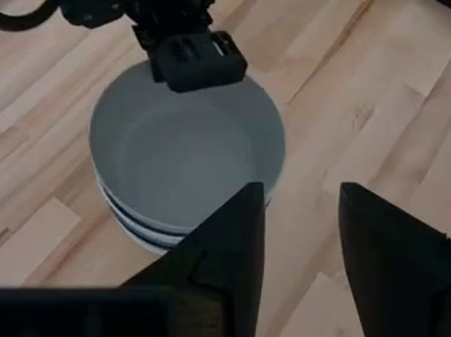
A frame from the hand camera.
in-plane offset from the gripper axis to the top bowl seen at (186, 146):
0.09 meters left, 0.10 meters down.
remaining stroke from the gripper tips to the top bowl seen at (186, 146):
0.28 meters.
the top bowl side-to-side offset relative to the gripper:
0.09 meters left.
